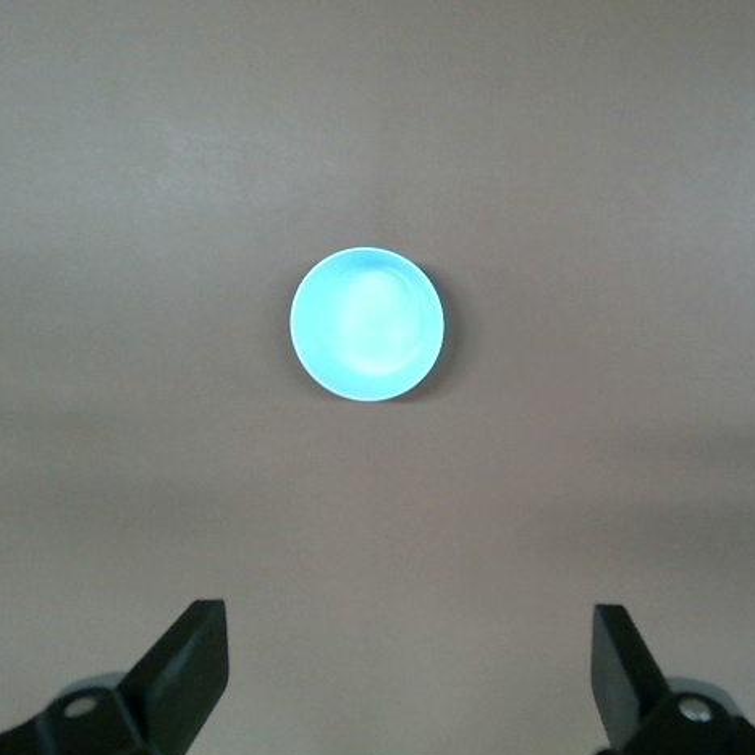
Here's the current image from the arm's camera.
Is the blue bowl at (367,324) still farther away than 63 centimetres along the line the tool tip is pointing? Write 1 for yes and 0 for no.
0
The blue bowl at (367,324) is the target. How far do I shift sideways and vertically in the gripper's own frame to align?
Left by 6.0 centimetres and up by 7.3 centimetres
